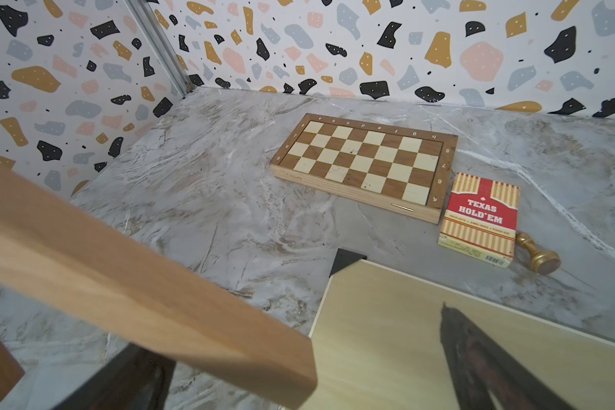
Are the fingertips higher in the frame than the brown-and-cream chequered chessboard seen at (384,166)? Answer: No.
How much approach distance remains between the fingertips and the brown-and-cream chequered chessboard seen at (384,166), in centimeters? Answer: 25.1 cm.
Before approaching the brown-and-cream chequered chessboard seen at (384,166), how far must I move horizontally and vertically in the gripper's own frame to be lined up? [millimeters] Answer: Right by 92 mm / down by 58 mm.
